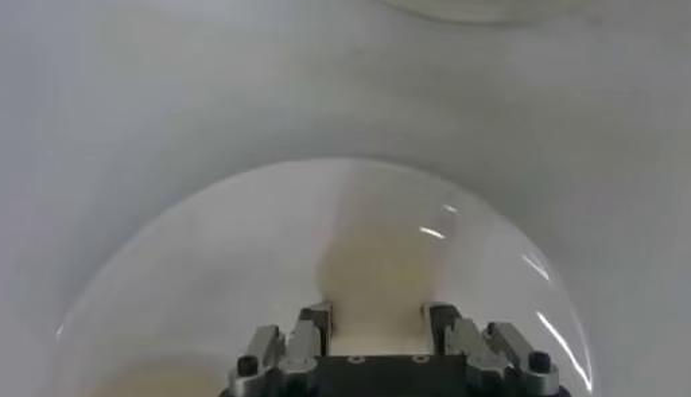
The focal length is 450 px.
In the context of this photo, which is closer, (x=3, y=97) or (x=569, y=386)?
(x=3, y=97)

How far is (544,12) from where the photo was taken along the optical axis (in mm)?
283

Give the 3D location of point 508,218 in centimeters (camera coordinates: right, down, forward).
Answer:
(10.2, 1.3, 27.5)

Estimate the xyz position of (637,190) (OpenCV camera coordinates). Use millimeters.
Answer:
(193, -5, 287)

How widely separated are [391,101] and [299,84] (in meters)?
0.06

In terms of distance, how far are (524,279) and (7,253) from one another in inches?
11.35

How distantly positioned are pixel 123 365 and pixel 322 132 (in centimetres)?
16.7

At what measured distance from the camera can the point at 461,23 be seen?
27.6 cm

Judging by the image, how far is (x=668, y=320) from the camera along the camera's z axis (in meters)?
0.29

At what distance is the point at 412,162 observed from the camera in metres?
0.27

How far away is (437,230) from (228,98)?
0.14m

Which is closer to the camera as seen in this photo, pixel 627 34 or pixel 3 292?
pixel 3 292

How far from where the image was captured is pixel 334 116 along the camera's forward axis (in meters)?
0.27

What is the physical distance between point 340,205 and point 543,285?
5.17 inches

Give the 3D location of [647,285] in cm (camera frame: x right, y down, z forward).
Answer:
(19.9, 5.8, 28.5)

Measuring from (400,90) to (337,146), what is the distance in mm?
51

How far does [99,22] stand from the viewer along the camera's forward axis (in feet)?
0.82

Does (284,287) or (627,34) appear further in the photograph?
(627,34)

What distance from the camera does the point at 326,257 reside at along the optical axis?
254 mm

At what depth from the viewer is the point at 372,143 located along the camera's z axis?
0.876 ft

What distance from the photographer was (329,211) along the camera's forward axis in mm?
250
